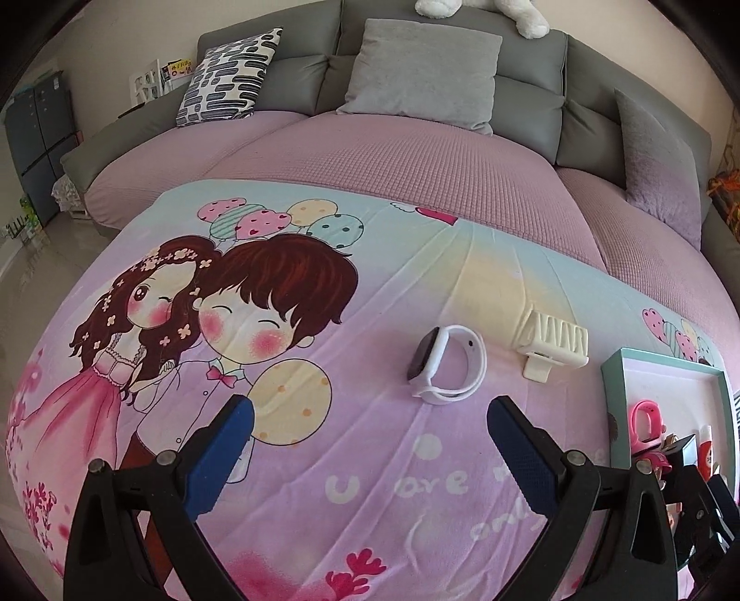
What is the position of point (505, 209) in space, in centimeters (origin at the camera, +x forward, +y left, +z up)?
(35.1, -19.6, 15.6)

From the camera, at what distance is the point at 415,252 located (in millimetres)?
267

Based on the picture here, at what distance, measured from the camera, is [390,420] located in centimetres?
17.7

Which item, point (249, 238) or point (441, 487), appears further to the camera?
point (249, 238)

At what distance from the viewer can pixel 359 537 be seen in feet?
0.430

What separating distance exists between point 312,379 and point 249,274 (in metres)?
0.118

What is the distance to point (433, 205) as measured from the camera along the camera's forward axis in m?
0.346

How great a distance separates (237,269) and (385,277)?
0.137m

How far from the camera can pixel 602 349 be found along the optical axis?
206 mm

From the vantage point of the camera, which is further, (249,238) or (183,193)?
(183,193)

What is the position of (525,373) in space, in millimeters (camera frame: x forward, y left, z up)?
(196, -123, -43)

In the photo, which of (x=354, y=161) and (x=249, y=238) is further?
(x=354, y=161)

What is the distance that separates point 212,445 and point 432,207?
0.354 meters

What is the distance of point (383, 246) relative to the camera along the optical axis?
10.65 inches

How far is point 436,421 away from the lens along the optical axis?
17.7cm

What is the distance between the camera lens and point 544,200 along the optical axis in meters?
0.379

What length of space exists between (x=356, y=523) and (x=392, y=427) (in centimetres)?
6.7

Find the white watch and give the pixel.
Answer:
(447, 364)
